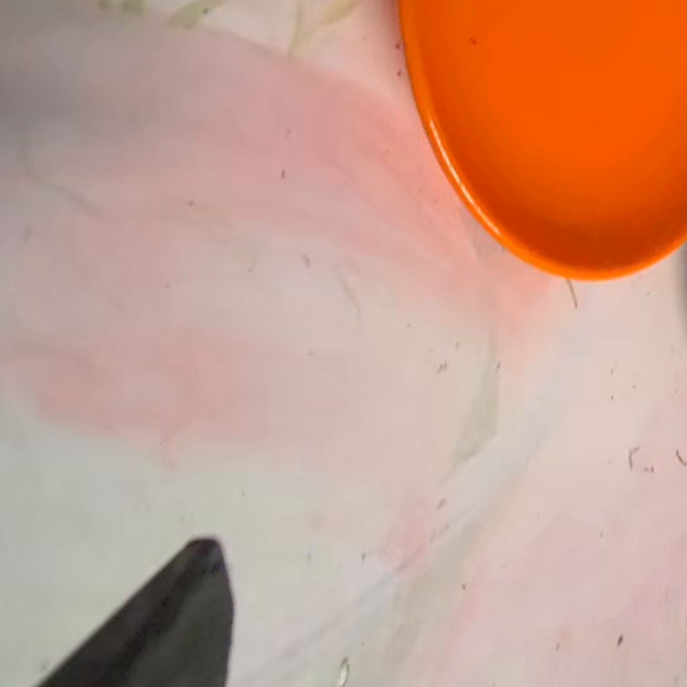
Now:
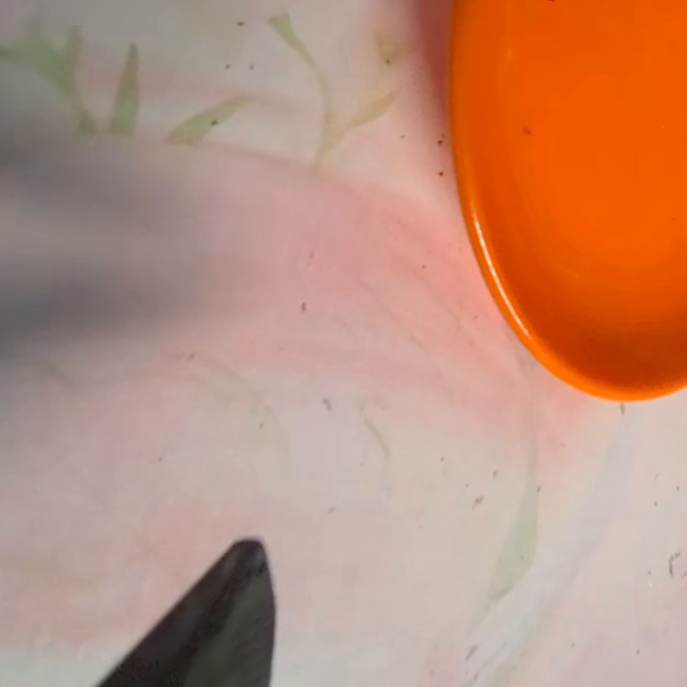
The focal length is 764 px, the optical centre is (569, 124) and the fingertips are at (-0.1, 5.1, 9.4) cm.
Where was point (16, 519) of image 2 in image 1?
[55, 317]
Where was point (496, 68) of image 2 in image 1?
out of view
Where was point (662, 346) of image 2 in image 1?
[608, 236]
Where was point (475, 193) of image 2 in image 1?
[428, 92]
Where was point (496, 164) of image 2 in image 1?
[446, 67]
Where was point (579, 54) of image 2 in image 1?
out of view
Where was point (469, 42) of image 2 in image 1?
out of view
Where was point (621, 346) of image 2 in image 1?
[569, 232]
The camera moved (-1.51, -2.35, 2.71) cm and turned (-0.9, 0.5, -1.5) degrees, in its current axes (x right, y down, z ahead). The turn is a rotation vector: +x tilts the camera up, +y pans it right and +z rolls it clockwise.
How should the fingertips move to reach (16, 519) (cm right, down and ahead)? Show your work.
Same point in image 1: (55, 317)
Lens distortion: small
Without the rotation = (55, 317) rotated by (0.9, -0.5, 1.5) degrees = (42, 292)
Disparity in y = 292 - 519 = -227 px
Pixels from centre = 292 - 124 = 168 px
Depth = (focal length · move down - pixels from centre · move ahead) / disparity = (764 · (-2.35) - 168 · 2.71) / (-227) = (-1795.4 - 455.28) / (-227) = -2250.68 / (-227) = 9.9 cm
Right of the camera ≈ -7.2 cm
Down from the camera ≈ 4.8 cm
From the fingertips = (right, down, depth) - fingertips = (-7.2, 4.8, 9.9) - (-0.1, 5.1, 9.4) = (-7.1, -0.3, 0.5) cm
Between the fingers? no
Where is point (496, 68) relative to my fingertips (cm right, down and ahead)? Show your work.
Same point in image 1: out of view, so can't triangulate
Depth by eye ≈ 13.7 cm
Right of the camera = (x - centre x) · depth / focal length = (496 - 569) · 13.7 / 764 = -1.3 cm
Down from the camera = (y - centre y) · depth / focal length = (68 - 124) · 13.7 / 764 = -1.0 cm
From the fingertips = (right, down, depth) - fingertips = (-1.3, -1.0, 13.7) - (-0.1, 5.1, 9.4) = (-1.2, -6.1, 4.3) cm
Between the fingers? no
